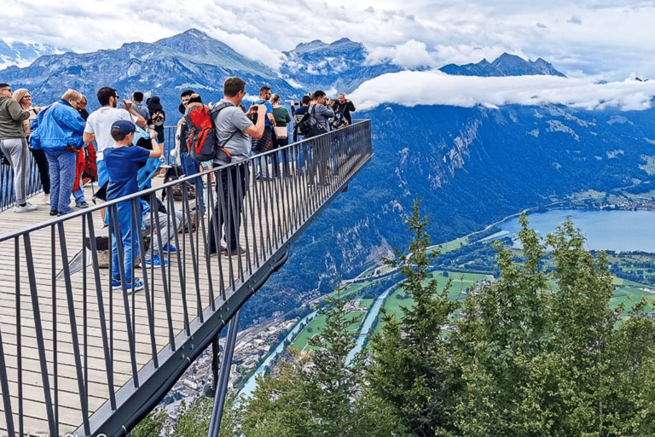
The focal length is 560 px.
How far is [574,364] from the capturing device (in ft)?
80.7

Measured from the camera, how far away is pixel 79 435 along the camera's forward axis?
3.83 m

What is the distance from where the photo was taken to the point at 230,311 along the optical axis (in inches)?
251

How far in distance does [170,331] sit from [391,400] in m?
18.4

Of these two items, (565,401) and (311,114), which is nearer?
(311,114)

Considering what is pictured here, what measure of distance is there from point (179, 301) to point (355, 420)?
16417 millimetres

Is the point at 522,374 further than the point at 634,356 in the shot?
No

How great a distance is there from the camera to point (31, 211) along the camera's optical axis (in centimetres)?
1127

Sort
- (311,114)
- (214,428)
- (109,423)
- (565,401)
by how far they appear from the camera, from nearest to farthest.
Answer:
(109,423) → (214,428) → (311,114) → (565,401)

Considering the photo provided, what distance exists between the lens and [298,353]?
4719 cm

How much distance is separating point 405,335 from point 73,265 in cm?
1699

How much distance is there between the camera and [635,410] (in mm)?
22109

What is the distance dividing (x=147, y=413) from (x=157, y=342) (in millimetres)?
780

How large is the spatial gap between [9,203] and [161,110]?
152 inches

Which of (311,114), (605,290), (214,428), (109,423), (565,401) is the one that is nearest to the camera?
(109,423)

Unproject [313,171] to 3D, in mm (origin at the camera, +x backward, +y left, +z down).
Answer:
(-11148, 280, -924)

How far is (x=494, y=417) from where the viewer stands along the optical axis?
797 inches

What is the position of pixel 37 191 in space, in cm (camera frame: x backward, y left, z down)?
(-1442, 747, -69)

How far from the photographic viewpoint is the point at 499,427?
21.3 m

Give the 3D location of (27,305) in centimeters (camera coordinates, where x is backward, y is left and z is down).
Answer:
(-597, 319, 92)

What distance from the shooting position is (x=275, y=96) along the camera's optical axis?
12797 mm

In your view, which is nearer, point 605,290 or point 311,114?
point 311,114

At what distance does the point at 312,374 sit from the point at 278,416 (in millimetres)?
9998
